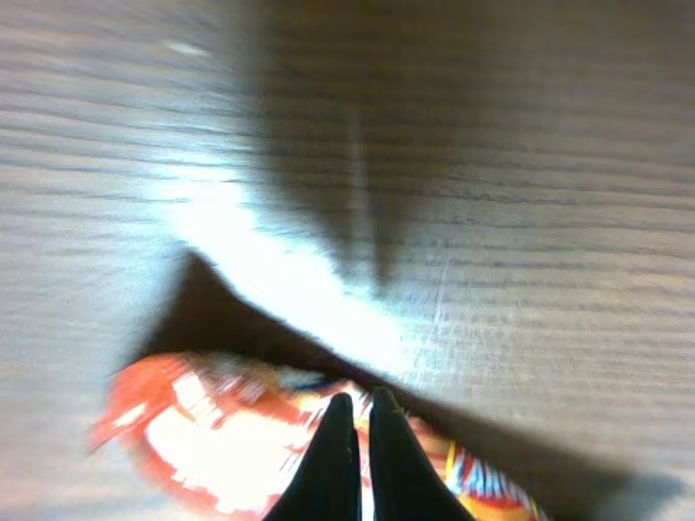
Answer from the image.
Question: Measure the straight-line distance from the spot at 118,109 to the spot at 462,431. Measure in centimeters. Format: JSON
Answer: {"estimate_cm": 11.9}

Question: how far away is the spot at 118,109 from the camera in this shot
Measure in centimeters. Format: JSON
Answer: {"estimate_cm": 9.0}

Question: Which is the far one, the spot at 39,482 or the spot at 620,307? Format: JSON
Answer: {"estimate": "spot at 39,482"}

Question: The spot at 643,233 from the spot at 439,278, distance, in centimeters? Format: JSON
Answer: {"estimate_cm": 4.7}

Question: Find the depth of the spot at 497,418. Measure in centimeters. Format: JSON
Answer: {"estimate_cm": 13.2}

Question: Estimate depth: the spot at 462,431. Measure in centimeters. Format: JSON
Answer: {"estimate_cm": 13.5}

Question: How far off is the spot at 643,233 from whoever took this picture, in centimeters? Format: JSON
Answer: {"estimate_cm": 10.4}

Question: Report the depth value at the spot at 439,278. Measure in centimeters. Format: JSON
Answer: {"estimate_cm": 10.9}

